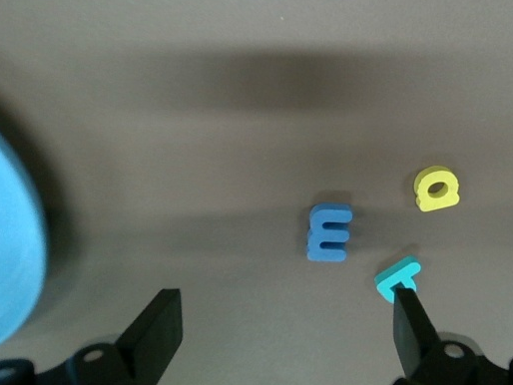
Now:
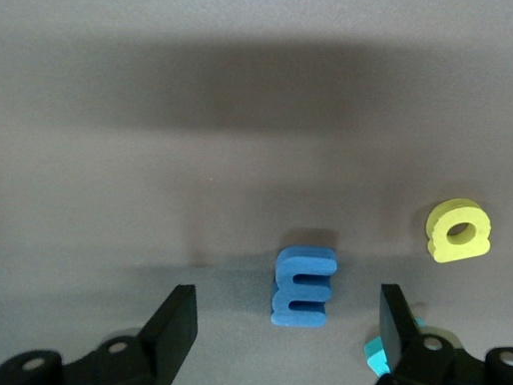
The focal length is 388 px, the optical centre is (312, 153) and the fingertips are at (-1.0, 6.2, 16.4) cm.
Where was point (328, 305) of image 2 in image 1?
[347, 245]
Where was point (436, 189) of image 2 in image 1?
[420, 158]
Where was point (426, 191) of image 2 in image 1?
[413, 160]
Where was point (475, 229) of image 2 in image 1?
[448, 187]
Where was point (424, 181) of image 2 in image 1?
[411, 152]
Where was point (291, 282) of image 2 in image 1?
[321, 228]
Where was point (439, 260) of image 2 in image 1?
[424, 210]
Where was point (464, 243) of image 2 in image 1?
[440, 197]
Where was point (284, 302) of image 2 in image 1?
[316, 243]
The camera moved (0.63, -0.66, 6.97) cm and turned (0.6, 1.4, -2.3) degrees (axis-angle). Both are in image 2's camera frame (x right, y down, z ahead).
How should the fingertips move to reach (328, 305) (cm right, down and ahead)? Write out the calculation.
Same point in image 1: (347, 245)
Lens distortion: small
With the camera's turn undone = (347, 245) rotated by (-0.6, -1.4, 2.3) degrees = (334, 250)
Parallax in y = 250 - 305 = -55 px
Pixels from centre = 250 - 153 = 97 px
Depth = (focal length * move down - pixels from centre * move ahead) / parallax = (388 * (-0.66) - 97 * 6.97) / (-55) = (-256.08 - 676.09) / (-55) = -932.17 / (-55) = 16.9 cm
Right of the camera = (x - centre x) * depth / focal length = (328 - 312) * 16.9 / 388 = 0.7 cm
Down from the camera = (y - centre y) * depth / focal length = (305 - 153) * 16.9 / 388 = 6.6 cm
Offset = (right, down, depth) - fingertips = (0.7, 6.6, 16.9) - (-1.0, 6.2, 16.4) = (1.7, 0.4, 0.5) cm
If I closed now, would that point be between the fingertips? yes
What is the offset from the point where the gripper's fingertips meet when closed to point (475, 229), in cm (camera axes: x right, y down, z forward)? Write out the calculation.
Same point in image 1: (448, 187)
Lens distortion: small
With the camera's turn undone = (448, 187) rotated by (-0.6, -1.4, 2.3) degrees = (436, 196)
Parallax in x = 436 - 475 = -39 px
Pixels from centre = 436 - 312 = 124 px
Depth = (focal length * move right - pixels from centre * move ahead) / parallax = (388 * 0.63 - 124 * 6.97) / (-39) = (244.44 - 864.28) / (-39) = -619.84 / (-39) = 15.9 cm
Right of the camera = (x - centre x) * depth / focal length = (475 - 312) * 15.9 / 388 = 6.7 cm
Down from the camera = (y - centre y) * depth / focal length = (229 - 153) * 15.9 / 388 = 3.1 cm
Offset = (right, down, depth) - fingertips = (6.7, 3.1, 15.9) - (-1.0, 6.2, 16.4) = (7.7, -3.1, -0.5) cm
If I closed now, would that point be between the fingertips? no
